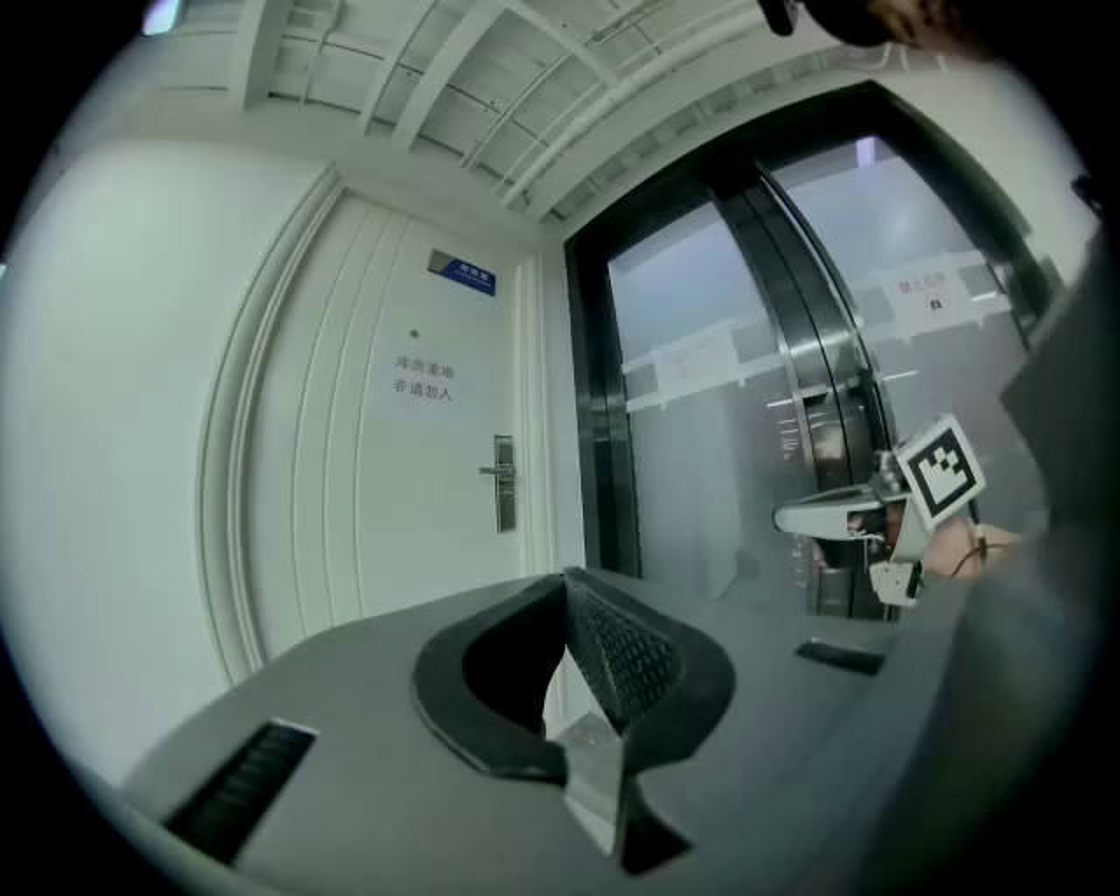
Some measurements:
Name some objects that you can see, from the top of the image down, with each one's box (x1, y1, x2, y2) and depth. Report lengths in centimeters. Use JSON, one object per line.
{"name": "white door", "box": [247, 196, 522, 658], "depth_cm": 67.9}
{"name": "white paper sign", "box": [653, 322, 740, 402], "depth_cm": 91.9}
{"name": "white paper sign", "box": [371, 352, 467, 418], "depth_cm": 74.4}

